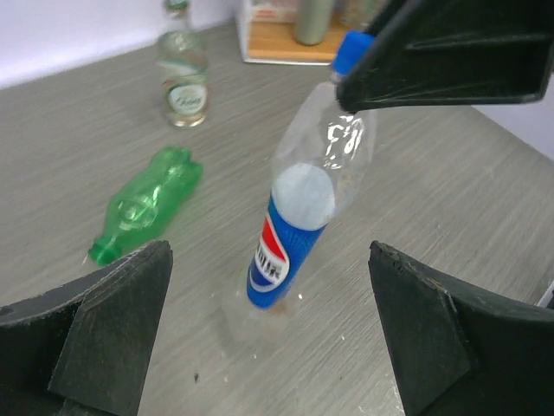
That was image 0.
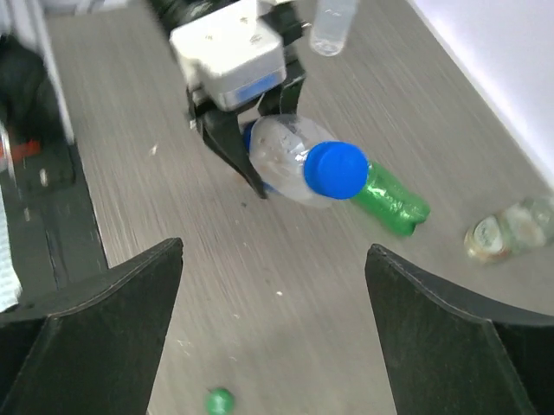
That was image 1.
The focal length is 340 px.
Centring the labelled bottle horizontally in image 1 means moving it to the left.
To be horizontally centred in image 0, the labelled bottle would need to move right.
